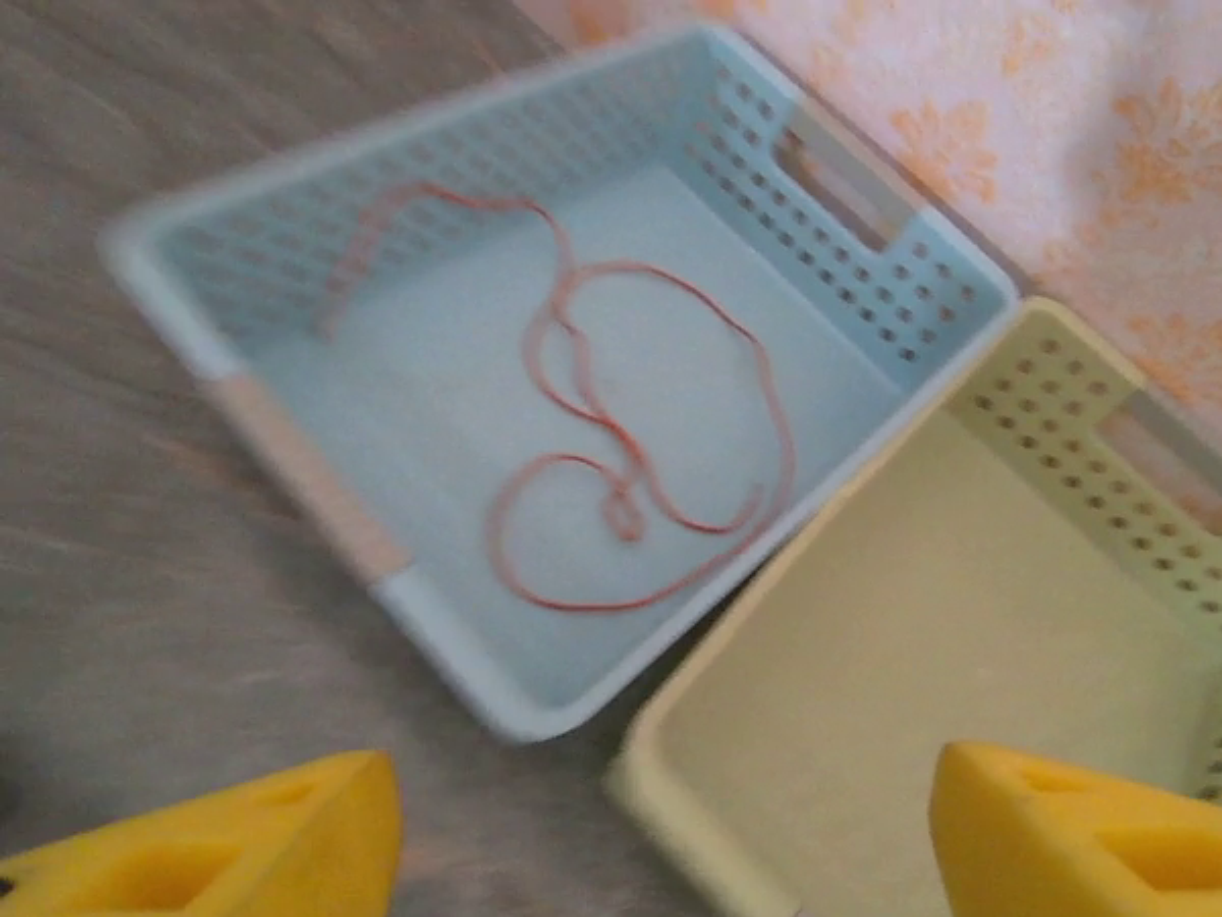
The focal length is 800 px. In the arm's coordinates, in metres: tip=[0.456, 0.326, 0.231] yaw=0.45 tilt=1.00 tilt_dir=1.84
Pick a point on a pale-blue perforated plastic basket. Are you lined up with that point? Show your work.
Pale-blue perforated plastic basket: pixel (856, 267)
Where the gripper would land if lowered vertically: (496, 884)
Gap right in the image: about 0.147 m
Gap up in the image: about 0.276 m
Image right, in the arm's axes = (cos(yaw), sin(yaw)) = (cos(0.45), sin(0.45)) = (0.900, 0.435)
Image up, in the arm's axes = (-sin(yaw), cos(yaw)) = (-0.435, 0.900)
Move = gap right * image right + gap up * image up = 0.147 * (0.900, 0.435) + 0.276 * (-0.435, 0.900) = (0.012, 0.312) m
New position = tip + move = (0.456, 0.326) + (0.012, 0.312) = (0.468, 0.638) m
Distance to move = sqrt(0.012^2 + 0.312^2) = 0.312 m
Lined up (within 0.02 m)? 0.312 >= 0.02, so no
